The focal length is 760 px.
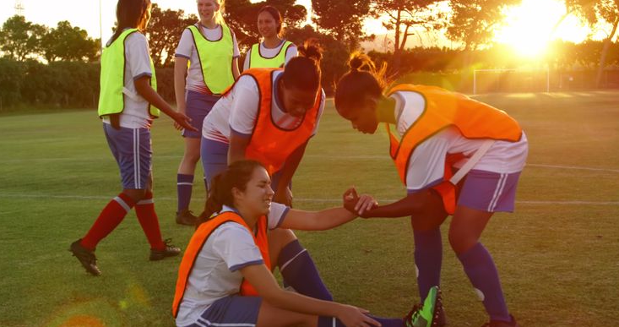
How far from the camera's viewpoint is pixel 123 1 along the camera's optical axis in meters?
5.50

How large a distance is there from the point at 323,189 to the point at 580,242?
4.01m

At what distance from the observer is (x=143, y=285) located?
16.6 ft

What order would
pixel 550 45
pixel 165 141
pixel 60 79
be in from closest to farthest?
pixel 165 141
pixel 60 79
pixel 550 45

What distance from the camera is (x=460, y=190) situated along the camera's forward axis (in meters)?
3.85

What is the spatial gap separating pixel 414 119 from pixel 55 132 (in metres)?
22.1

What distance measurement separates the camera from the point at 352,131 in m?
20.1

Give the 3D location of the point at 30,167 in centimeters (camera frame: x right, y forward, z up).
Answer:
(-475, 1285, -7)

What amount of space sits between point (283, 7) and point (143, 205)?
70.3 m

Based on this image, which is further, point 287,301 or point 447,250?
point 447,250

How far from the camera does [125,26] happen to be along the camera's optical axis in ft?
18.2

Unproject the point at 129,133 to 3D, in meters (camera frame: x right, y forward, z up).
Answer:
(-1.32, 5.54, 0.22)

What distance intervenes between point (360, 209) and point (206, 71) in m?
4.09

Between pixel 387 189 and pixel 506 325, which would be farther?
pixel 387 189

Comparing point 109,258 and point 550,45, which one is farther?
point 550,45

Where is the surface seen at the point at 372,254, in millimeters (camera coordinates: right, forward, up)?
(483, 5760, -696)

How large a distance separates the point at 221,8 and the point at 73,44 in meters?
75.2

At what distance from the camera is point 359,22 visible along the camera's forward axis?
246 feet

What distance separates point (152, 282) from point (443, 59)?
65392mm

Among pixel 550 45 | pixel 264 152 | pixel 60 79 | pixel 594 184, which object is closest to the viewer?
pixel 264 152

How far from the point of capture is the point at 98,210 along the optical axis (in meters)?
8.20

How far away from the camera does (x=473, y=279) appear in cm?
377

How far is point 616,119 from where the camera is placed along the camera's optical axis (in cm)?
2036
